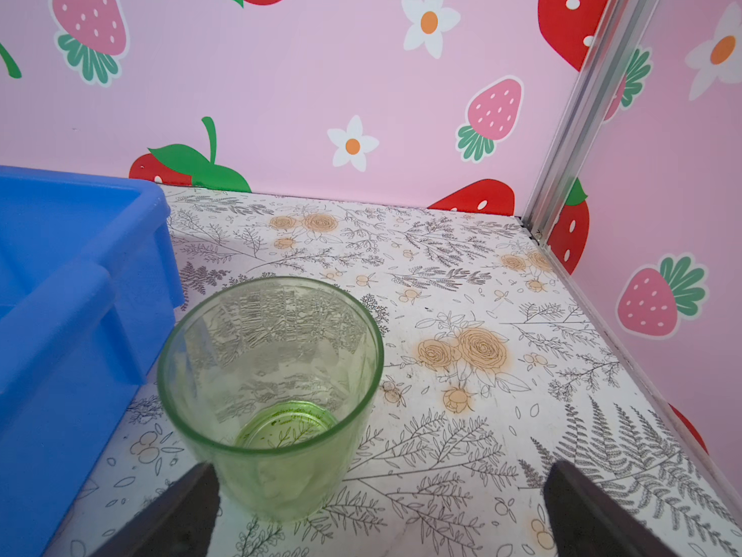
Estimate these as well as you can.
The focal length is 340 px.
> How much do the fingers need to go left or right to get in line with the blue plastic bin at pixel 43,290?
12.7 cm to the left.
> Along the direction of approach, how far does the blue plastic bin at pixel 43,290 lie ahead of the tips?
5.4 cm.
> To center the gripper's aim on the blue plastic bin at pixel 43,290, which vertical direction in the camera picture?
Up.
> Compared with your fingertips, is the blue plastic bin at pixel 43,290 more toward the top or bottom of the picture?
Top.
